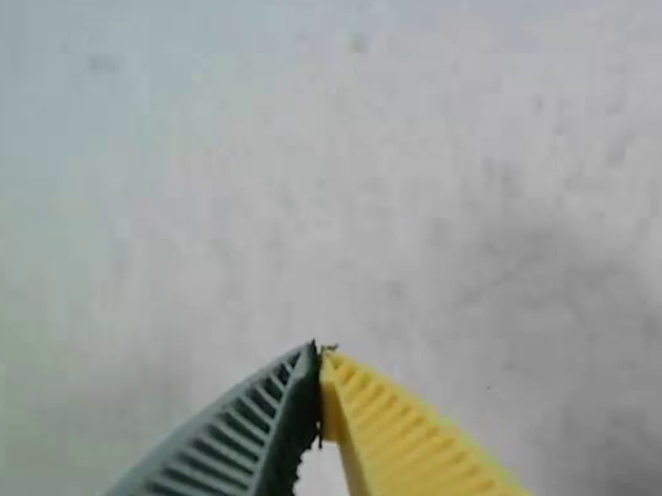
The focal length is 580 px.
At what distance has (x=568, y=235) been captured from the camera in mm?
239

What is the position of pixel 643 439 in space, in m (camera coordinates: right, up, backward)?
(0.107, -0.066, -0.197)

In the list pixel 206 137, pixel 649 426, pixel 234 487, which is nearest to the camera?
pixel 234 487

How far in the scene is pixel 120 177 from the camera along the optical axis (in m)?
0.282

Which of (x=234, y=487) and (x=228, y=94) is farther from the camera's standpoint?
(x=228, y=94)

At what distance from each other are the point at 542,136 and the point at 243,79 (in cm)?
15.3

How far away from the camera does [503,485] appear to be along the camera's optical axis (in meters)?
0.085

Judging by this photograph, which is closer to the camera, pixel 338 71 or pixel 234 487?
pixel 234 487

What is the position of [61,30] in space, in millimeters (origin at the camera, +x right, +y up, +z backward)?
(-154, 124, -341)

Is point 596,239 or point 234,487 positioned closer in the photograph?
point 234,487

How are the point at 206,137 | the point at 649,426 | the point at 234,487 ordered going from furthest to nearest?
the point at 206,137, the point at 649,426, the point at 234,487

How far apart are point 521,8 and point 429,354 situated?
201 mm

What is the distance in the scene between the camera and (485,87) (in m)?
0.284

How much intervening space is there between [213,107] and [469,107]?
5.02 inches

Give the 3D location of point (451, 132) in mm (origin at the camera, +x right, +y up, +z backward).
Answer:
(57, 55, -273)

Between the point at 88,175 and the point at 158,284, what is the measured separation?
75 mm

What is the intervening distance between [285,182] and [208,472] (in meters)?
0.191

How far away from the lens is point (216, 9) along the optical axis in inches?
13.21

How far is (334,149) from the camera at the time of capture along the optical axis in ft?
0.906

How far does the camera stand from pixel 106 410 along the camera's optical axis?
22.7cm

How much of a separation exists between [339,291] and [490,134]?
0.105 meters

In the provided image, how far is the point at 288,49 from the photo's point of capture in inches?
12.32

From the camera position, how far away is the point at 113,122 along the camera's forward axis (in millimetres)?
301
